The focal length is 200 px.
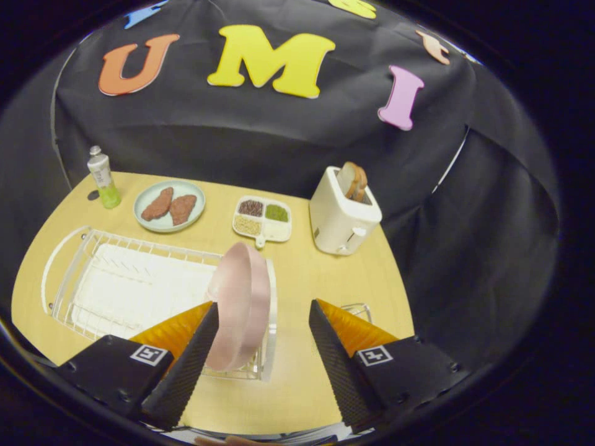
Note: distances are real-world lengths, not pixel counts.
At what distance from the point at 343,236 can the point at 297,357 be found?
32.7 cm

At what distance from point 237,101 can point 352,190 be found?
17.99 inches

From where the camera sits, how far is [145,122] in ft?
1.463

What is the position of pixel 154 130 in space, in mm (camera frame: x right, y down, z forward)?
(-475, -380, 481)

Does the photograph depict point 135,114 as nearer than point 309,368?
No

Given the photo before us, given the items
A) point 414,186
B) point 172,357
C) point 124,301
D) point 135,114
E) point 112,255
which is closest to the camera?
point 172,357

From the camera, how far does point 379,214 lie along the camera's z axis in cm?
45.0

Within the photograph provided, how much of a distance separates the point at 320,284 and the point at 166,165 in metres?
0.695

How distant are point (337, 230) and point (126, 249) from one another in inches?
19.67

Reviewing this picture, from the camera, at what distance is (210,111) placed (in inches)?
19.28

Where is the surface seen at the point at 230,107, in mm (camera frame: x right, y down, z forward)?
(-190, -416, 493)

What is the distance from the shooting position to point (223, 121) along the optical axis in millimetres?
525

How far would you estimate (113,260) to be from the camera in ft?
0.951

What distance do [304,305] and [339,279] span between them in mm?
124

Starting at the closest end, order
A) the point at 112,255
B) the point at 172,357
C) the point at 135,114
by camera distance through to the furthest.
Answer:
the point at 172,357 < the point at 112,255 < the point at 135,114

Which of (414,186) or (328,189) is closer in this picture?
(328,189)

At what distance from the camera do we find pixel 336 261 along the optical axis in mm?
512

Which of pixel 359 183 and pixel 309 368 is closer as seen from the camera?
pixel 309 368

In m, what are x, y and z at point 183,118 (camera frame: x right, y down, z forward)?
(-0.350, -0.399, 0.484)

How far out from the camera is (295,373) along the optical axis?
0.269 m

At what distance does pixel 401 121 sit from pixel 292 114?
40.4cm

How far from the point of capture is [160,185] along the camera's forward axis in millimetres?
509

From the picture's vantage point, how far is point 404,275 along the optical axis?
86.2 cm
